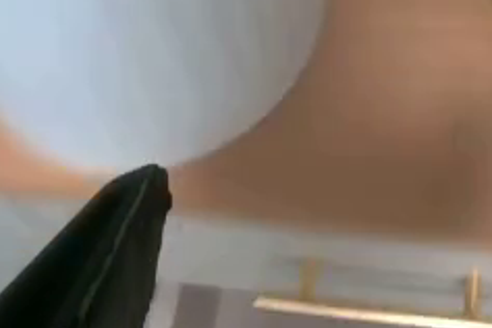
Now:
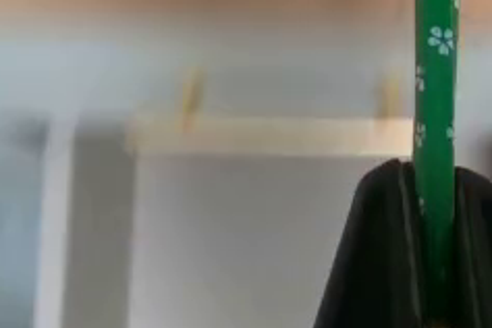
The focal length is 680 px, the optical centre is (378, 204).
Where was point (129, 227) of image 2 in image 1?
out of view
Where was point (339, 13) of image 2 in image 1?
[457, 234]
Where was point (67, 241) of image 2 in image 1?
out of view
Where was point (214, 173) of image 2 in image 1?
[287, 326]
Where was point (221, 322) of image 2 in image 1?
out of view
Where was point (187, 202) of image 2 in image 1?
out of view
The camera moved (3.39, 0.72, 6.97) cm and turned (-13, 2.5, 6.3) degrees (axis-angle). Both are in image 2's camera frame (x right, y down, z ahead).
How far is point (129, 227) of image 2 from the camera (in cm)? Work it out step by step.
Same point in image 1: out of view, so can't triangulate
Depth ≈ 59.8 cm
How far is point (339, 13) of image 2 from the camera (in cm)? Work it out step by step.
Same point in image 1: (457, 234)
Lens distortion: small
With the camera's turn undone = (457, 234) rotated by (13, -2.5, -6.3) degrees = (422, 71)
Shift in x = 422 - 339 = 83 px
Pixels from centre = 422 - 378 = 44 px
Depth = (focal length × move right - pixels from centre × move ahead) / shift = (680 × 3.39 - 44 × 6.97) / 83 = (2305.2 - 306.68) / 83 = 1998.52 / 83 = 24.1 cm
